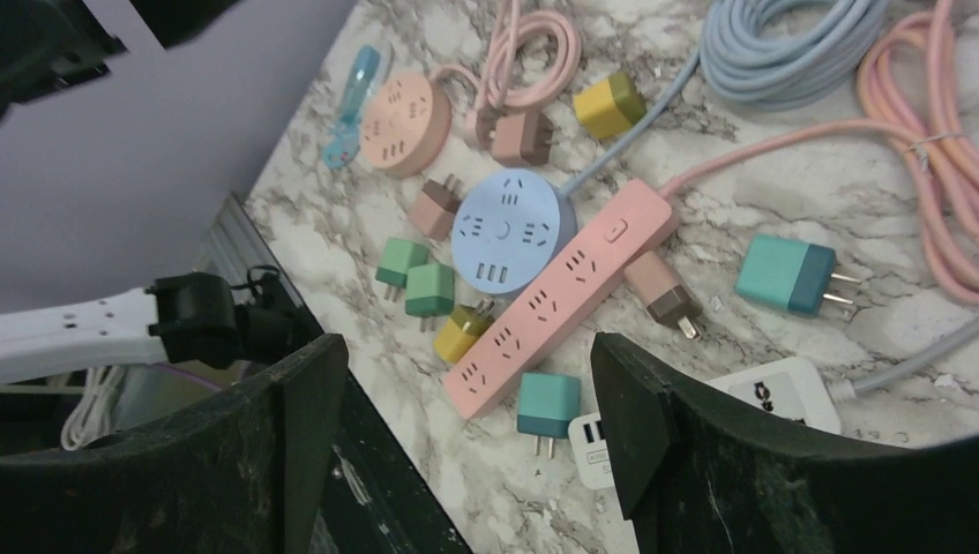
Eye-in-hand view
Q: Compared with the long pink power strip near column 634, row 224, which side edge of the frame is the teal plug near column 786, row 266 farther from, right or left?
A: left
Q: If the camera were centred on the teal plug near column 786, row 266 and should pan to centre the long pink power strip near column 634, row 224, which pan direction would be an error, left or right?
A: right
